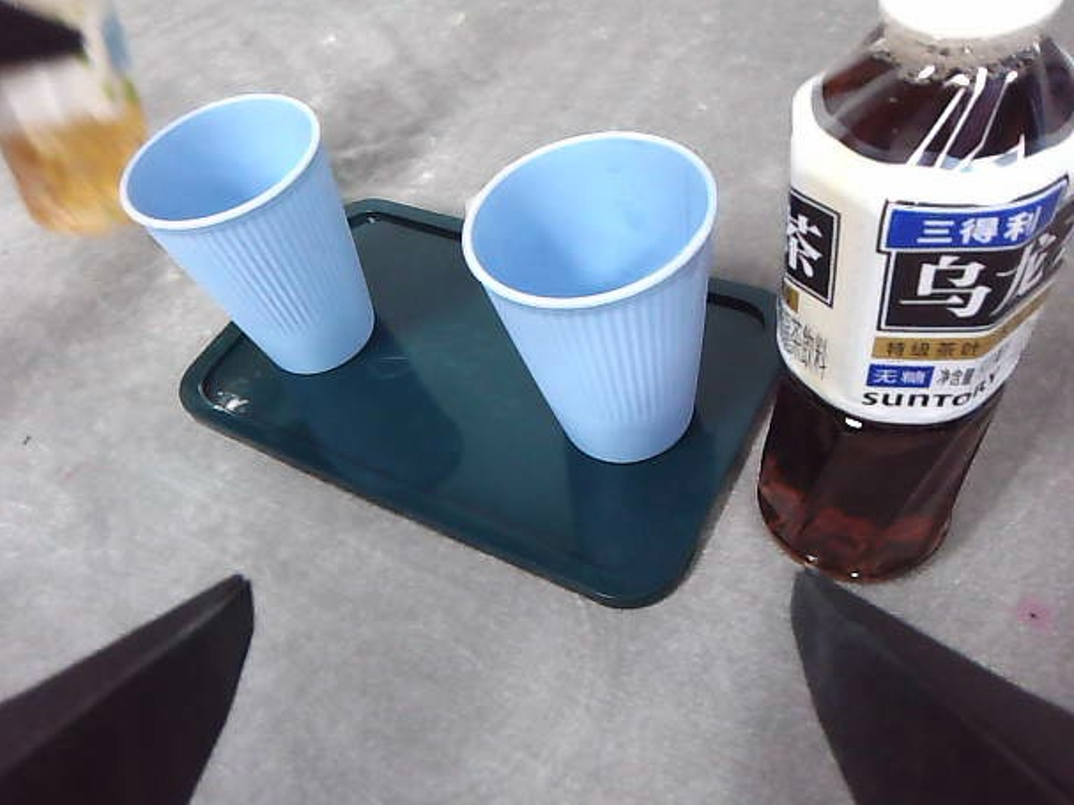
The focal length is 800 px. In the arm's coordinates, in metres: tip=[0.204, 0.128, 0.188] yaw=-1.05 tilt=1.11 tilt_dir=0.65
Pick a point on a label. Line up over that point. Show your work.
Label: pixel (919, 268)
Spot straight below the gripper: below the picture
Error right in the picture ~ 0.080 m
Error up in the picture ~ 0.071 m
Picture right, in the arm's axes = (cos(yaw), sin(yaw)) = (cos(-1.05), sin(-1.05)) = (0.498, -0.867)
Picture up, in the arm's axes = (-sin(yaw), cos(yaw)) = (0.867, 0.498)
Move = error right * picture right + error up * picture up = 0.080 * (0.498, -0.867) + 0.071 * (0.867, 0.498) = (0.101, -0.034) m
Target = tip + move = (0.204, 0.128) + (0.101, -0.034) = (0.305, 0.094) m
Distance to move = sqrt(0.101**2 + (-0.034)**2) = 0.107 m
Lined up to begin with (within 0.02 m)? 0.107 >= 0.02, so no
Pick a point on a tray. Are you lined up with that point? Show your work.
Tray: pixel (434, 425)
Spot straight below the gripper: below the picture
Error right in the picture ~ -0.080 m
Error up in the picture ~ 0.170 m
Picture right, in the arm's axes = (cos(yaw), sin(yaw)) = (cos(-1.05), sin(-1.05)) = (0.498, -0.867)
Picture up, in the arm's axes = (-sin(yaw), cos(yaw)) = (0.867, 0.498)
Move = error right * picture right + error up * picture up = -0.080 * (0.498, -0.867) + 0.170 * (0.867, 0.498) = (0.108, 0.154) m
Target = tip + move = (0.204, 0.128) + (0.108, 0.154) = (0.312, 0.282) m
Distance to move = sqrt(0.108**2 + 0.154**2) = 0.188 m
Lined up (within 0.02 m)? 0.188 >= 0.02, so no
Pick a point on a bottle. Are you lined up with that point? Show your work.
Bottle: pixel (929, 214)
Spot straight below the gripper: below the picture
Error right in the picture ~ 0.080 m
Error up in the picture ~ 0.071 m
Picture right, in the arm's axes = (cos(yaw), sin(yaw)) = (cos(-1.05), sin(-1.05)) = (0.498, -0.867)
Picture up, in the arm's axes = (-sin(yaw), cos(yaw)) = (0.867, 0.498)
Move = error right * picture right + error up * picture up = 0.080 * (0.498, -0.867) + 0.071 * (0.867, 0.498) = (0.101, -0.034) m
Target = tip + move = (0.204, 0.128) + (0.101, -0.034) = (0.305, 0.094) m
Distance to move = sqrt(0.101**2 + (-0.034)**2) = 0.107 m
Lined up (within 0.02 m)? 0.107 >= 0.02, so no
